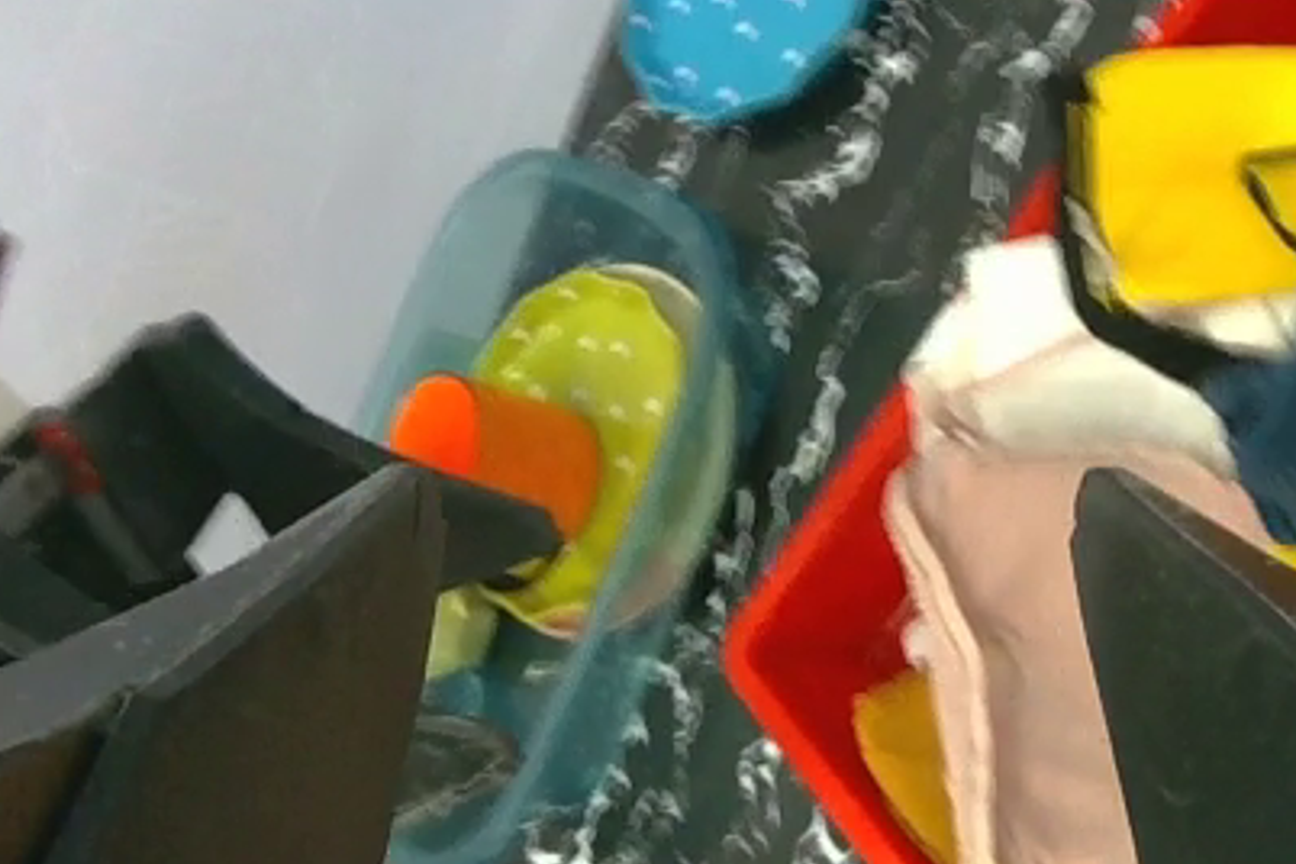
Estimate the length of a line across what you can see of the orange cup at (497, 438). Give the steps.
Actual span ≈ 11.3 cm
Opposite edges: (408, 394), (598, 489)
Span in pixels = √((598 − 408)² + (489 − 394)²) = 212 px
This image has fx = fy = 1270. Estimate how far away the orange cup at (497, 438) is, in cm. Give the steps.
Depth = focal length × actual span ÷ span in pixels = 1270 × 11.3 ÷ 212 = 67.7 cm
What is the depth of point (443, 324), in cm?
76.2
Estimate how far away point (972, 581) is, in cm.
43.5
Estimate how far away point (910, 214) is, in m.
0.629
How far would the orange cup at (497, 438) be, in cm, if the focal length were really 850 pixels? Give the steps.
Depth = focal length × actual span ÷ span in pixels = 850 × 11.3 ÷ 212 = 45.3 cm
